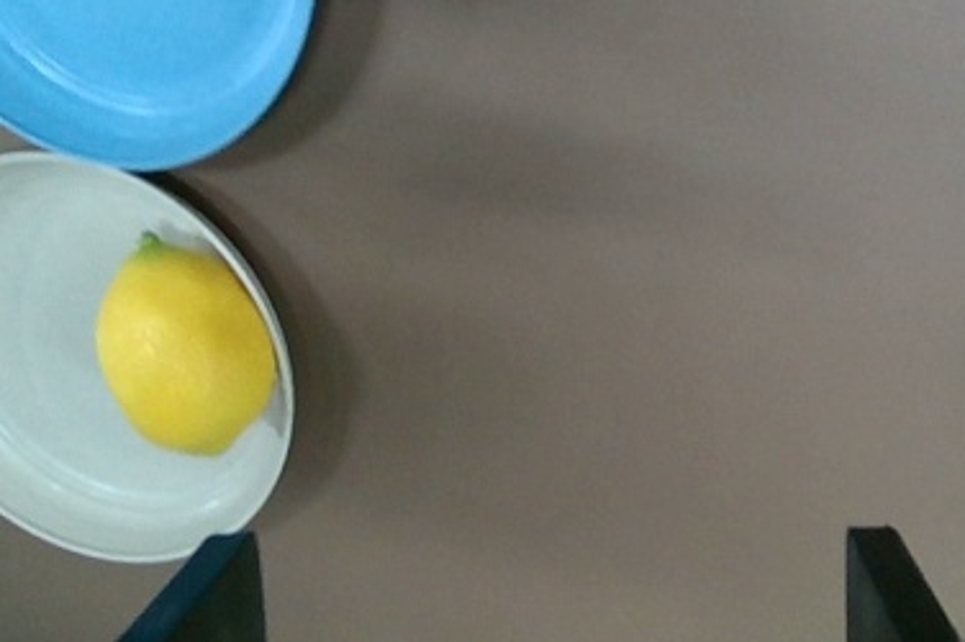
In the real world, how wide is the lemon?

3.0 in

